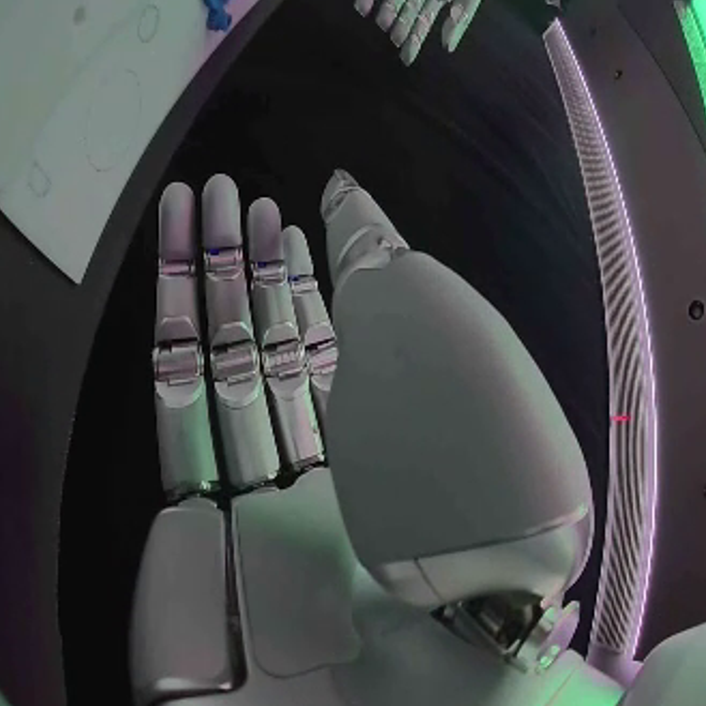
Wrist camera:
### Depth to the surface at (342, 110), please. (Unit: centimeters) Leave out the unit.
74.6

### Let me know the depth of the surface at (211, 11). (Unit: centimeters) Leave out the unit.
18.4

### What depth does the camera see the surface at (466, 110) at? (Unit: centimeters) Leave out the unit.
96.9

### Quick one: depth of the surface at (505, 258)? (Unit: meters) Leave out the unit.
0.868

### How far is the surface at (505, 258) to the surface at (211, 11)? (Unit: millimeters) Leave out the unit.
952

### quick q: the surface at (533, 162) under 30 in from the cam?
No.

